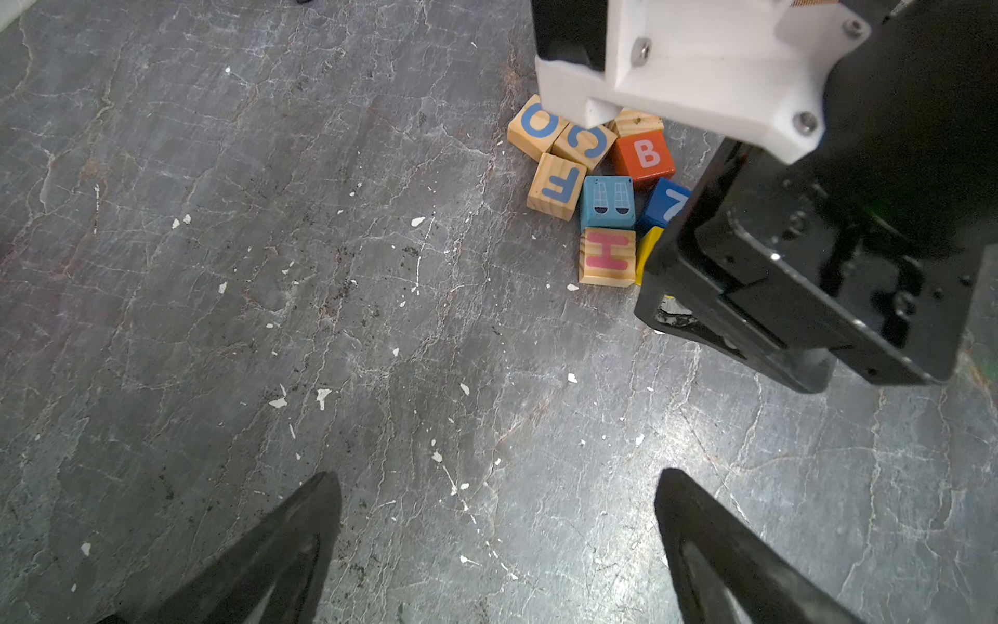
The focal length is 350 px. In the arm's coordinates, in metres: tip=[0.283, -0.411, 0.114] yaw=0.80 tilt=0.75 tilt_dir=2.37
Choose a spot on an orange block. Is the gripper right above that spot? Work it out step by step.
Orange block: pixel (642, 159)
Where the gripper would land: (499, 450)
Gap right in the picture ~ 0.090 m
Gap up in the picture ~ 0.160 m
Picture right, in the arm's axes = (cos(yaw), sin(yaw)) = (cos(0.80), sin(0.80)) = (0.697, 0.717)
Picture up, in the arm's axes = (-sin(yaw), cos(yaw)) = (-0.717, 0.697)
Move = gap right * picture right + gap up * picture up = 0.090 * (0.697, 0.717) + 0.160 * (-0.717, 0.697) = (-0.052, 0.176) m
Target = tip + move = (0.283, -0.411) + (-0.052, 0.176) = (0.231, -0.235) m
Distance to move = sqrt((-0.052)**2 + 0.176**2) = 0.184 m
Lined up (within 0.02 m)? 0.184 >= 0.02, so no
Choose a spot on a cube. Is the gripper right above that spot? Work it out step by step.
Cube: pixel (608, 191)
Where the gripper would land: (499, 450)
Gap right in the picture ~ 0.066 m
Gap up in the picture ~ 0.136 m
Picture right, in the arm's axes = (cos(yaw), sin(yaw)) = (cos(0.80), sin(0.80)) = (0.697, 0.717)
Picture up, in the arm's axes = (-sin(yaw), cos(yaw)) = (-0.717, 0.697)
Move = gap right * picture right + gap up * picture up = 0.066 * (0.697, 0.717) + 0.136 * (-0.717, 0.697) = (-0.052, 0.142) m
Target = tip + move = (0.283, -0.411) + (-0.052, 0.142) = (0.231, -0.269) m
Distance to move = sqrt((-0.052)**2 + 0.142**2) = 0.151 m
Lined up (within 0.02 m)? 0.151 >= 0.02, so no
